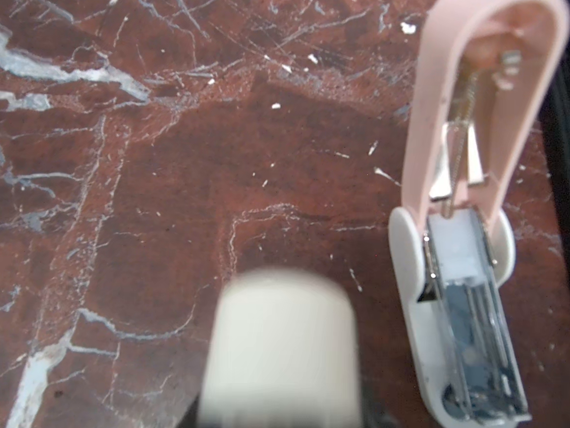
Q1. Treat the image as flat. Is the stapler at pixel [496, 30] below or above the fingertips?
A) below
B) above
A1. B

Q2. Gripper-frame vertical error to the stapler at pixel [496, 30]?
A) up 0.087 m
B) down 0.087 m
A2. A

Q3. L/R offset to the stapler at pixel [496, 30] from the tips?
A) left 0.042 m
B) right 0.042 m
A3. B

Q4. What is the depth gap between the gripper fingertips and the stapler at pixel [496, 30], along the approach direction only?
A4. 0.008 m

